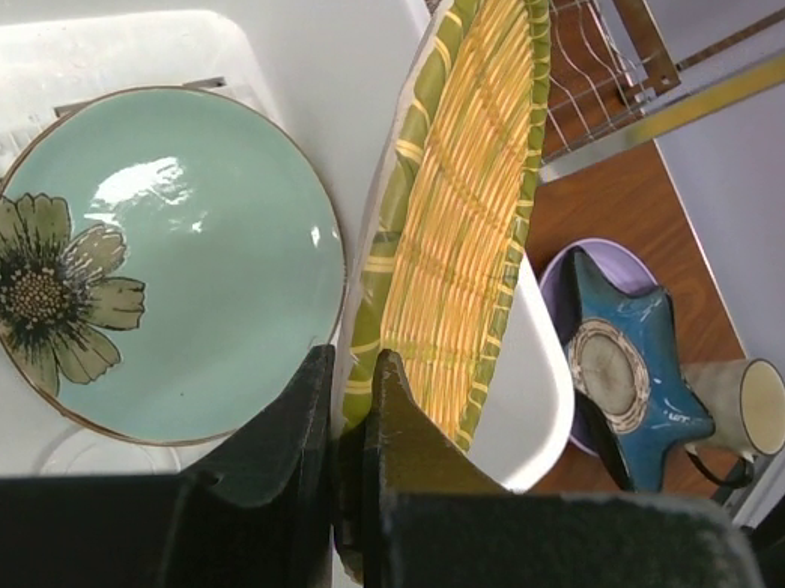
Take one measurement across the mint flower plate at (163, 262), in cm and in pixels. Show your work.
True size ≈ 19.6 cm
Edge pixels: (35, 388), (286, 137)
Size in the image = √((286 − 35)² + (388 − 137)²) = 355 px
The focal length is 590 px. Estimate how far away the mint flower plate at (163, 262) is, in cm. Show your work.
Depth = focal length × true size ÷ size in the image = 590 × 19.6 ÷ 355 = 32.6 cm
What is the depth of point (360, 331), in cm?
10.3
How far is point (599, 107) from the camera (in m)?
0.629
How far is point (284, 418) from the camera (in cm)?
9.6
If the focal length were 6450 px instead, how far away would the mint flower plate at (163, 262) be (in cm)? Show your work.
Depth = focal length × true size ÷ size in the image = 6450 × 19.6 ÷ 355 = 356.1 cm
